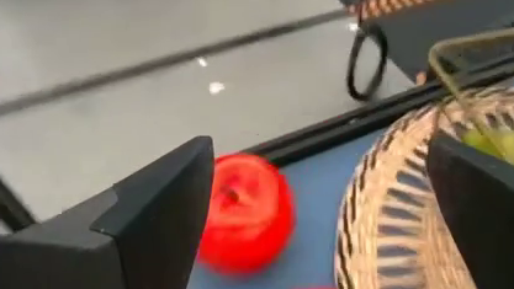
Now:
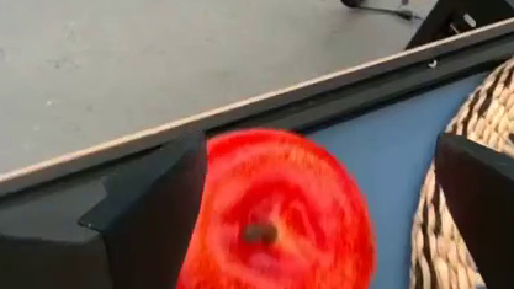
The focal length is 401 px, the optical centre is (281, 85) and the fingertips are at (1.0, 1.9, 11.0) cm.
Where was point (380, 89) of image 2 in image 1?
[319, 138]
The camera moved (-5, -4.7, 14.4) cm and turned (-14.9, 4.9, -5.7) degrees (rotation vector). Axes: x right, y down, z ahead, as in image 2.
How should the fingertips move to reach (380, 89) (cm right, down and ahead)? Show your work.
Same point in image 1: (319, 138)
Lens distortion: small
Without the rotation = (319, 138) rotated by (14.9, -4.9, 5.7) degrees = (284, 35)
Shift in x = 284 - 380 = -96 px
Pixels from centre = 284 - 281 = 3 px
Depth = (focal length × move right - pixels from centre × move ahead) / shift = (401 × (-5) - 3 × 14.4) / (-96) = (-2005 - 43.2) / (-96) = -2048.2 / (-96) = 21.3 cm
Right of the camera = (x - centre x) × depth / focal length = (380 - 281) × 21.3 / 401 = 5.3 cm
Down from the camera = (y - centre y) × depth / focal length = (89 - 85) × 21.3 / 401 = 0.2 cm
From the fingertips = (right, down, depth) - fingertips = (5.3, 0.2, 21.3) - (1.0, 1.9, 11.0) = (4.3, -1.7, 10.3) cm
Between the fingers? no
